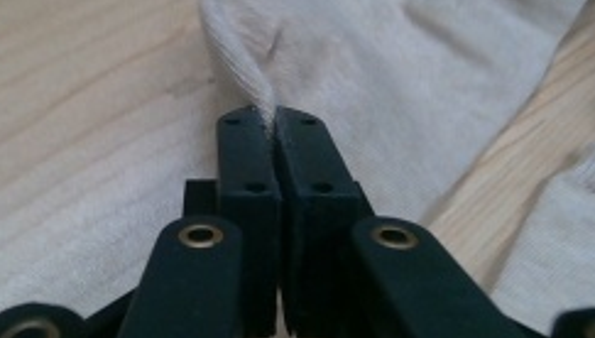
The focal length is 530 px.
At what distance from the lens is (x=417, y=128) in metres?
0.132

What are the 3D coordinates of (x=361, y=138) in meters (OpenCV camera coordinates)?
(0.013, -0.007, 0.119)

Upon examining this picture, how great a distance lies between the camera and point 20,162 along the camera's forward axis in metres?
0.125

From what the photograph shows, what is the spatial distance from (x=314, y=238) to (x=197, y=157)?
63 mm

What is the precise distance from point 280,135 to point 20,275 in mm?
67

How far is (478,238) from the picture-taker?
136mm

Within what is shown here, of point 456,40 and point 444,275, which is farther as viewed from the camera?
point 456,40

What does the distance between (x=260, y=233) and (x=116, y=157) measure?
0.216ft

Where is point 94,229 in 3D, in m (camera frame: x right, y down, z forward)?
(-0.048, 0.014, 0.120)

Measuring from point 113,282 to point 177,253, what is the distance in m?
0.055

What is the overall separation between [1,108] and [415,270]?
11.5 centimetres

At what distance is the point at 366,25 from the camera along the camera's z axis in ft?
0.515

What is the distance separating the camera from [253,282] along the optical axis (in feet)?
0.260

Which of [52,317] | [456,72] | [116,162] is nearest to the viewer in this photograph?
[52,317]

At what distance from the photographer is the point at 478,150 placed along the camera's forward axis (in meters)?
0.144

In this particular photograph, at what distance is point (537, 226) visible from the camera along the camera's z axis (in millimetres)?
140

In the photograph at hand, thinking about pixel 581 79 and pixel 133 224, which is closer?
pixel 133 224

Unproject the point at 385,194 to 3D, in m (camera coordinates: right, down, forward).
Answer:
(0.018, 0.005, 0.115)

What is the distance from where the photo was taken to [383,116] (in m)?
0.125

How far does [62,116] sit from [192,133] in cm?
3.5

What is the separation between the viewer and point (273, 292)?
80 millimetres

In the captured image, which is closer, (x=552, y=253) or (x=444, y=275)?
(x=444, y=275)

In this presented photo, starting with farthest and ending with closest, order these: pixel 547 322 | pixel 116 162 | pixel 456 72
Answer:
pixel 456 72, pixel 116 162, pixel 547 322
